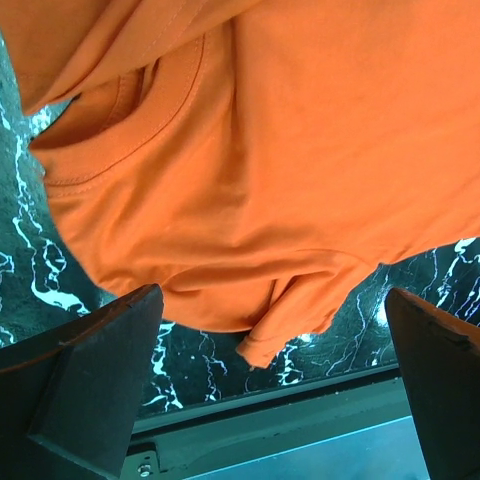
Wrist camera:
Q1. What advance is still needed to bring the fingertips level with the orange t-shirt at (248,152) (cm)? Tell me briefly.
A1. Something like 11.4 centimeters.

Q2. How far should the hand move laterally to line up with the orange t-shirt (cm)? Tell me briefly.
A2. 1.8 centimeters to the left or so.

